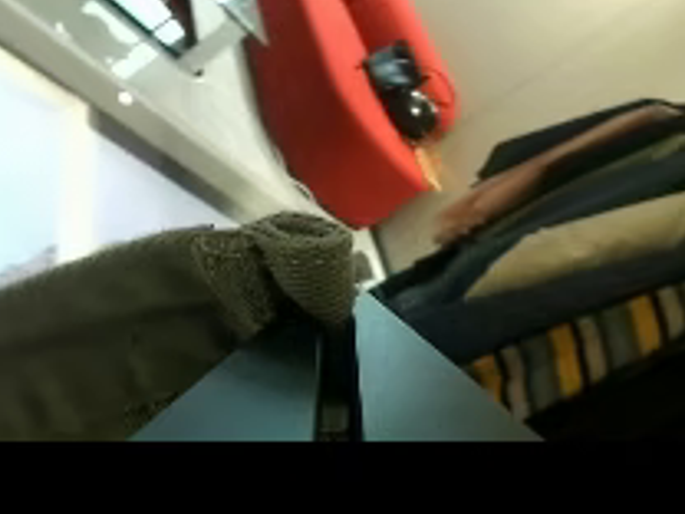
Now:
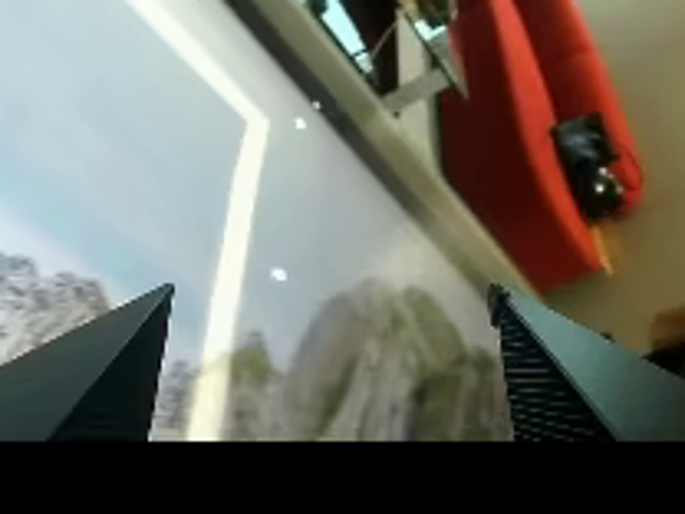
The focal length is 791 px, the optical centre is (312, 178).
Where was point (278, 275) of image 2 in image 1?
out of view
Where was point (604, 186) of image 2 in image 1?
[419, 108]
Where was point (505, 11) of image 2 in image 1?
out of view
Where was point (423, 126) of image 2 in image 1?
[234, 79]
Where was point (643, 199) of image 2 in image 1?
[457, 113]
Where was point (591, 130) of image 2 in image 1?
[399, 56]
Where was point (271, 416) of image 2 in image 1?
out of view
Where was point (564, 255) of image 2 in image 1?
[390, 178]
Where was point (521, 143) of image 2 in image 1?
[330, 78]
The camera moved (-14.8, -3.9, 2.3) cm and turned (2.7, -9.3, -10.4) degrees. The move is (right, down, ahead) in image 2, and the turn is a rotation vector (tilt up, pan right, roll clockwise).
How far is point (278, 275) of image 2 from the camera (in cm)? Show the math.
Same point in image 1: out of view, so can't triangulate
Estimated depth ≈ 57.8 cm
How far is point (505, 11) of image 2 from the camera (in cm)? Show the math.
Same point in image 1: out of view, so can't triangulate
Estimated depth ≈ 309.0 cm
